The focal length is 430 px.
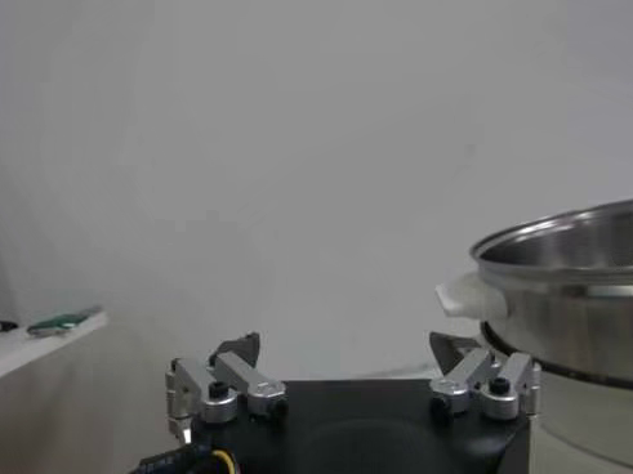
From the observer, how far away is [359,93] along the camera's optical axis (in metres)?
0.646

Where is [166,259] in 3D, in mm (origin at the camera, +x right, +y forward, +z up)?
(-245, 699, -37)

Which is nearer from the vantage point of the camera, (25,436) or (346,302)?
(346,302)

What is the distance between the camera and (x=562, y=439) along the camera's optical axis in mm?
288

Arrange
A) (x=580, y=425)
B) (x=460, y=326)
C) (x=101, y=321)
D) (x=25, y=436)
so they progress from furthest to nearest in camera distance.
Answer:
(x=25, y=436) → (x=460, y=326) → (x=101, y=321) → (x=580, y=425)

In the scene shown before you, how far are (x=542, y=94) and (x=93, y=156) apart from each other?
70.0 cm

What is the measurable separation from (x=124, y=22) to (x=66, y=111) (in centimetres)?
16.8

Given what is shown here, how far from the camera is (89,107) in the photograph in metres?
0.681

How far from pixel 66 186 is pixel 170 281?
9.10 inches

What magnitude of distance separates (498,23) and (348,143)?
0.903ft

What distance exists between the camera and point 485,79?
0.627 m

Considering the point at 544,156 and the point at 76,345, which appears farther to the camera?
the point at 76,345

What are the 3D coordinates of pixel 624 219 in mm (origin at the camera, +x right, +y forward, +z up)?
(321, 436, 18)

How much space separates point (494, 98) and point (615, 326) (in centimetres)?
47.1

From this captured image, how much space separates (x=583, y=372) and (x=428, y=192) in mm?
418

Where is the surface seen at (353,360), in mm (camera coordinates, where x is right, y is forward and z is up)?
(62, 693, -201)

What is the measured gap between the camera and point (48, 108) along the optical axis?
0.687m

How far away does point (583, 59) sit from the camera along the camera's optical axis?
612 mm

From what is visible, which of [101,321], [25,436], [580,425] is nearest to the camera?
[580,425]

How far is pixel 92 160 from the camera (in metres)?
0.690

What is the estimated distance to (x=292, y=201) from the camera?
2.208ft

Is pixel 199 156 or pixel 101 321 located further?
pixel 199 156

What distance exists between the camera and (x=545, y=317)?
281mm
